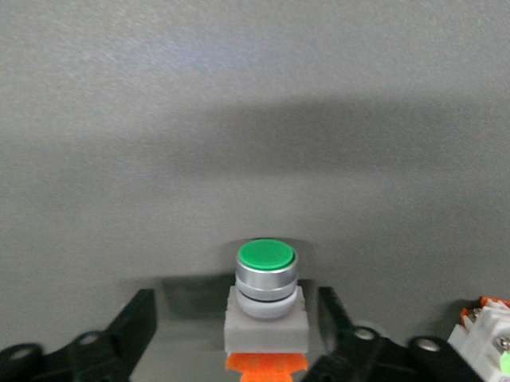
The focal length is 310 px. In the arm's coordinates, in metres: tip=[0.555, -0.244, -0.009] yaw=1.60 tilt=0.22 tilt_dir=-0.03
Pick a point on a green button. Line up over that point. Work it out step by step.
Green button: pixel (266, 287)
Where the gripper would land: (238, 311)
Error right in the image ~ 0.015 m
Error up in the image ~ 0.033 m
Image right, in the arm's axes = (cos(yaw), sin(yaw)) = (cos(1.60), sin(1.60)) = (-0.029, 1.000)
Image up, in the arm's axes = (-sin(yaw), cos(yaw)) = (-1.000, -0.029)
Move = error right * image right + error up * image up = 0.015 * (-0.029, 1.000) + 0.033 * (-1.000, -0.029) = (-0.033, 0.014) m
New position = tip + move = (0.555, -0.244) + (-0.033, 0.014) = (0.522, -0.230) m
Distance to move = sqrt((-0.033)**2 + 0.014**2) = 0.036 m
Lined up to begin with (within 0.02 m)? 0.036 >= 0.02, so no
